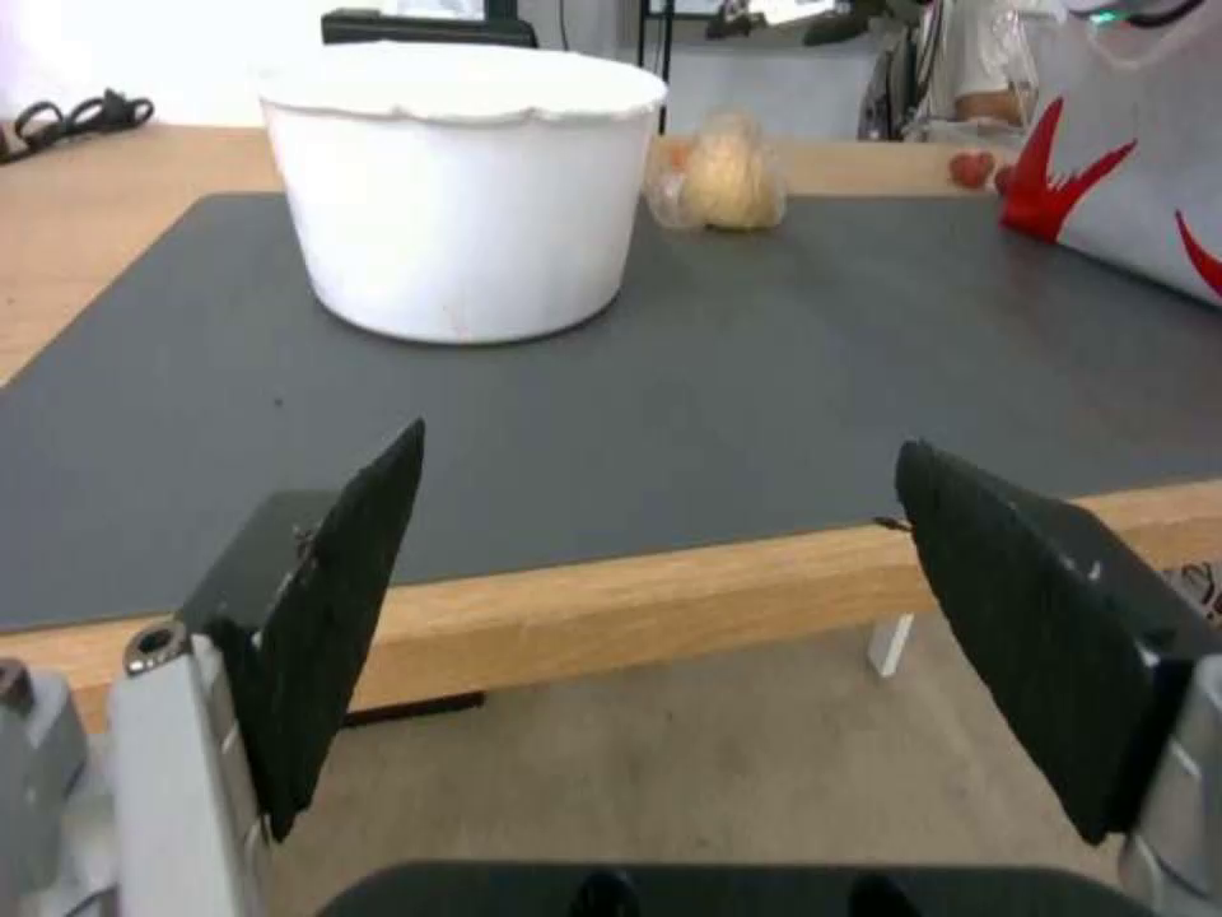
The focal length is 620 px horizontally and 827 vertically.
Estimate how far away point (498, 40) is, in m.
0.62
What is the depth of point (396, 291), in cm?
30.4
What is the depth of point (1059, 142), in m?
0.49
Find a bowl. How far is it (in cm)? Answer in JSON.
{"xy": [463, 190], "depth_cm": 27.7}
